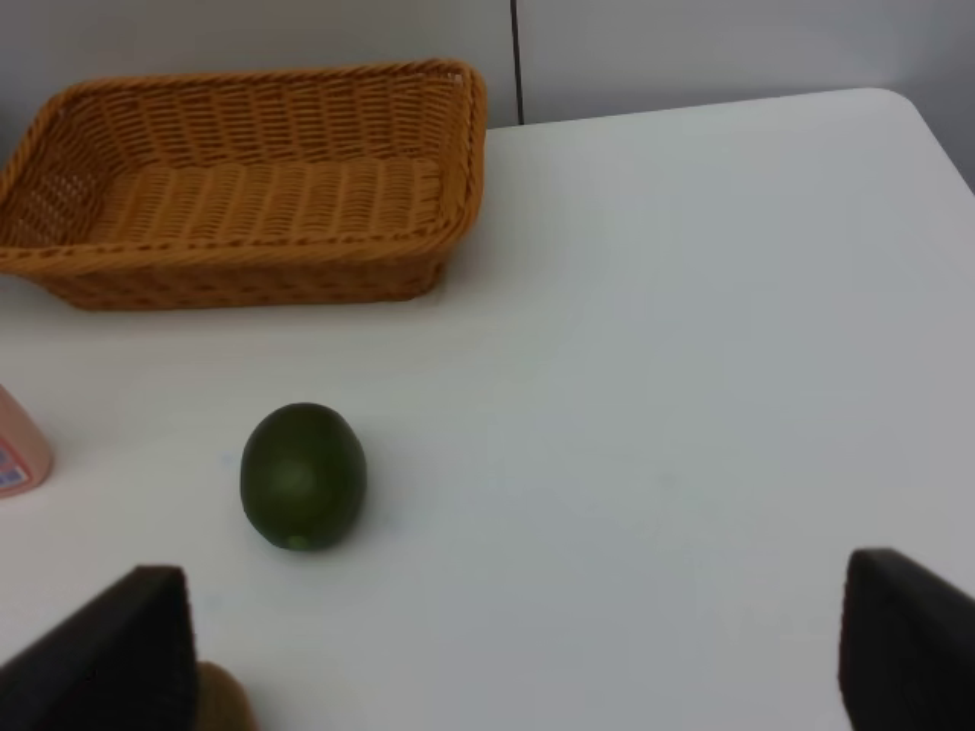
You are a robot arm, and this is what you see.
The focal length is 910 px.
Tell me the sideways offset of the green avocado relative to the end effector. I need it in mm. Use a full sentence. The lateral move that lines the hand up with the green avocado is 85 mm left.
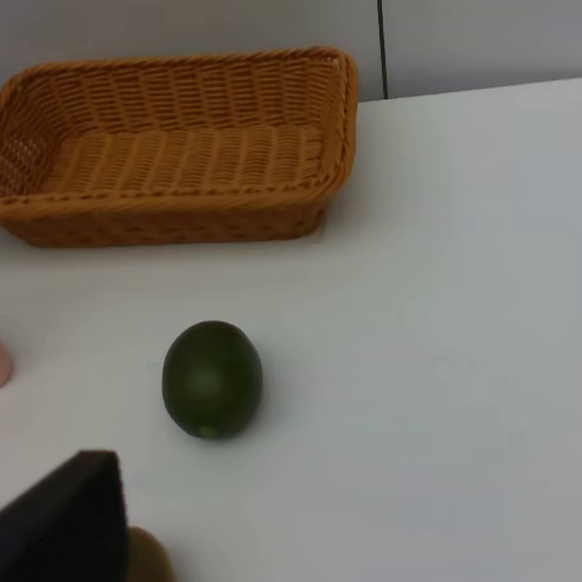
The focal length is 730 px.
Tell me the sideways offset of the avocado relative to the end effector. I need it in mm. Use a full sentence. The lateral move that lines the hand up with the avocado is 83 mm left.
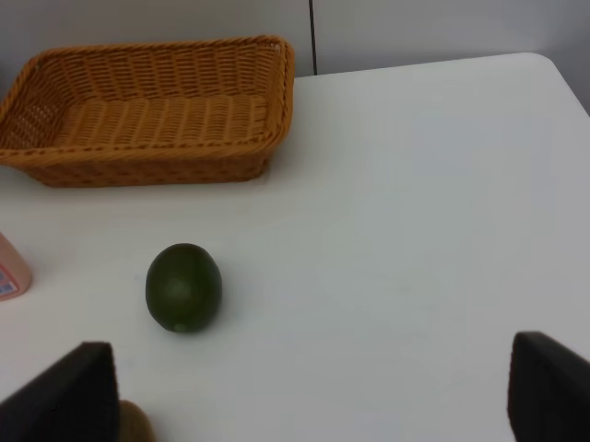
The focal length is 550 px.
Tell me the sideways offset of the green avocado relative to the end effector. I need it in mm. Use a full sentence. The lateral move that lines the hand up with the green avocado is 83 mm left.
